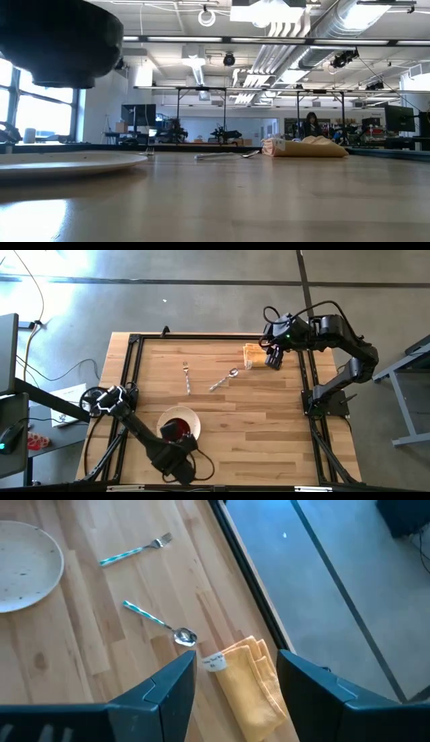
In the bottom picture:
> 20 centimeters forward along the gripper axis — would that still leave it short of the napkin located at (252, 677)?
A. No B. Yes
B
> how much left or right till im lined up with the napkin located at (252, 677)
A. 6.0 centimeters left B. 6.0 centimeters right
B
